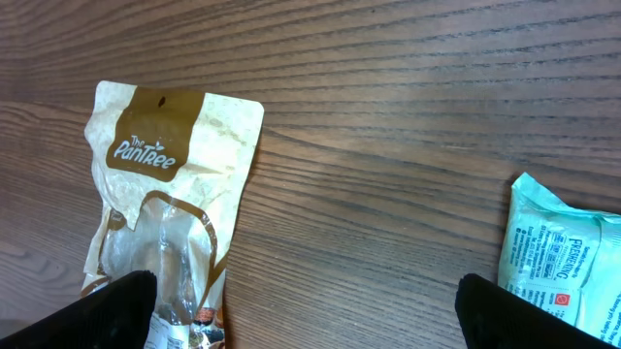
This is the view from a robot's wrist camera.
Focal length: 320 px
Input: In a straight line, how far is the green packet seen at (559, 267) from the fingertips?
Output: 111 mm
